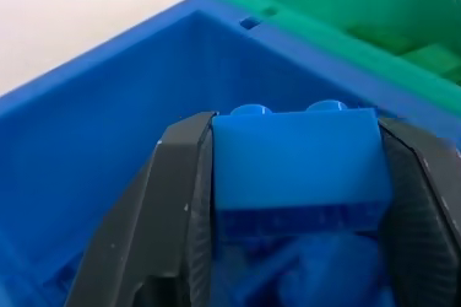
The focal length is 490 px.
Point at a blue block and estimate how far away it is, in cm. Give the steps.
Position in the image: (293, 172)
Opposite edges: (297, 113), (305, 233)
Size in pixels = √((305 − 297)² + (233 − 113)²) = 120 px
Physical size ≈ 2.2 cm
Depth = focal length × physical size ÷ size in pixels = 490 × 2.2 ÷ 120 = 9.0 cm
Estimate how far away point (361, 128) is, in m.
0.09
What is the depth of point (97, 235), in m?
0.07
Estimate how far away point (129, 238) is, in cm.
6.3
